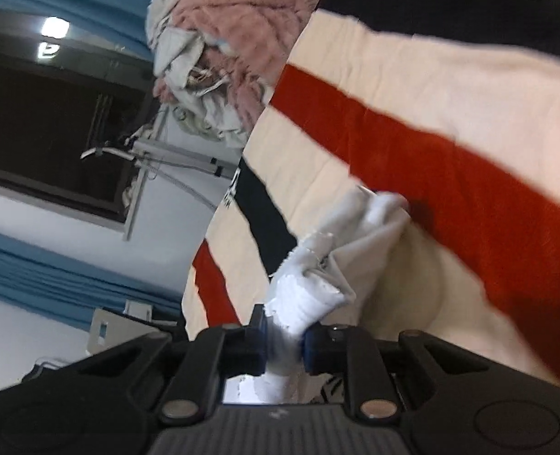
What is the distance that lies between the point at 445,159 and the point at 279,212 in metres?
0.29

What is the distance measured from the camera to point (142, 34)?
1327 millimetres

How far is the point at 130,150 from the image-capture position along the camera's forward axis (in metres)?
1.40

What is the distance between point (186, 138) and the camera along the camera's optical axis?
1.58m

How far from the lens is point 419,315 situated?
243 mm

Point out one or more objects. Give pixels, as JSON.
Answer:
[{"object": "dark window", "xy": [37, 130]}]

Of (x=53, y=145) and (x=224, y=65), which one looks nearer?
(x=224, y=65)

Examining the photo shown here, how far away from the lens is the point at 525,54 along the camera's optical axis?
194mm

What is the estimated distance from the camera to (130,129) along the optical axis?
1720 millimetres

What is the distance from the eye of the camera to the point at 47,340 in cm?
166.5

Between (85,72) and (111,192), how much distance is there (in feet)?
2.37

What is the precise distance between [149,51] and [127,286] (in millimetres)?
1350

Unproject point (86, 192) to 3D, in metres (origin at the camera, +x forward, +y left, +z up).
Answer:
(1.774, 1.147, 0.211)

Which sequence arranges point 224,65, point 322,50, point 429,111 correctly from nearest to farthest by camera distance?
point 429,111 < point 322,50 < point 224,65

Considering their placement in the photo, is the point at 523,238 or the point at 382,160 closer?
the point at 523,238

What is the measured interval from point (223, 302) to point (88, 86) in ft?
5.28

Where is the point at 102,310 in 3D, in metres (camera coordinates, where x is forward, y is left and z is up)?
(1.446, 0.859, -0.399)

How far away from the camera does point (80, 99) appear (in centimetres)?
155.1
